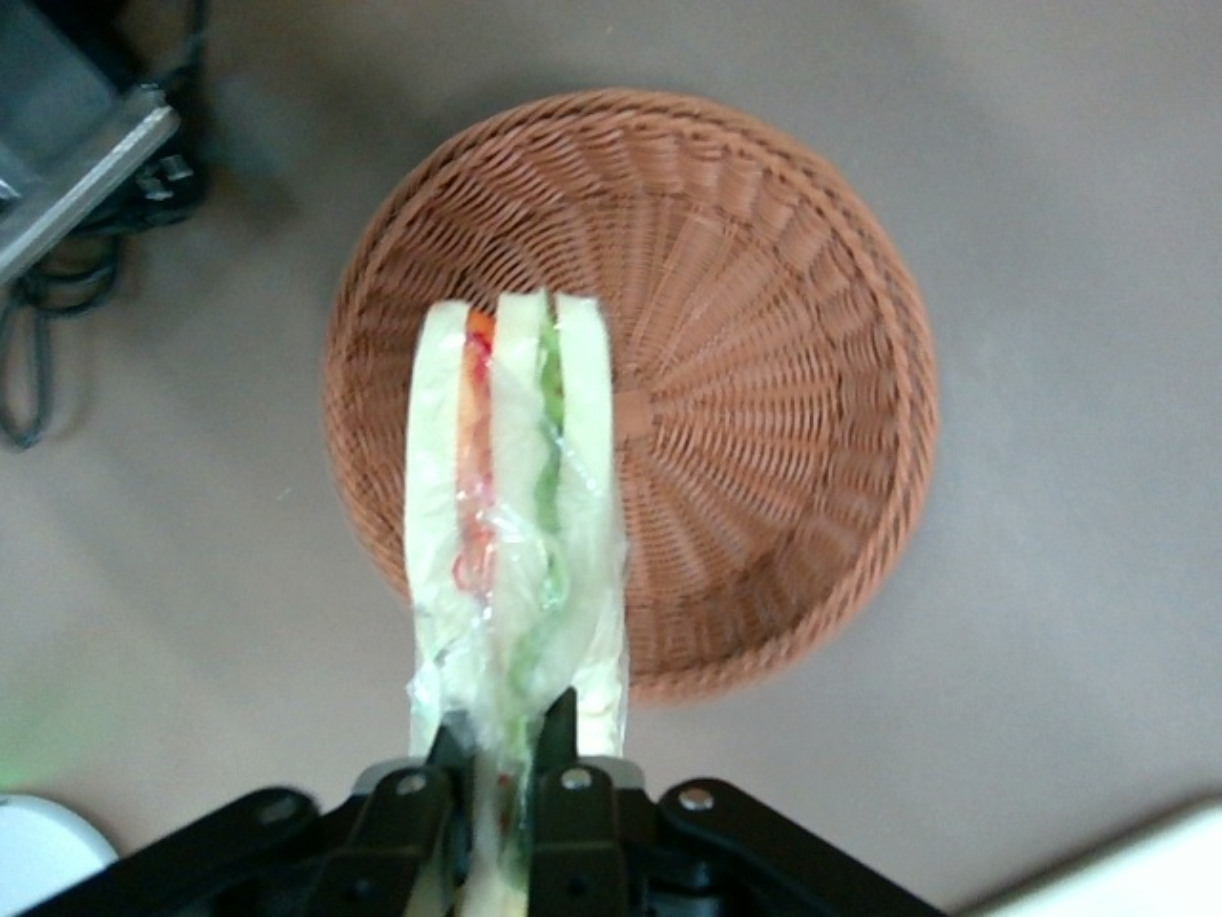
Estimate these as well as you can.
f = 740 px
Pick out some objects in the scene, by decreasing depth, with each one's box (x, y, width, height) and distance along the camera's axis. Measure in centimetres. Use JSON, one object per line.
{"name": "brown wicker basket", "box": [325, 90, 613, 611], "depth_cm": 37.1}
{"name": "black electronic device", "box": [0, 0, 208, 449], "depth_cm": 33.3}

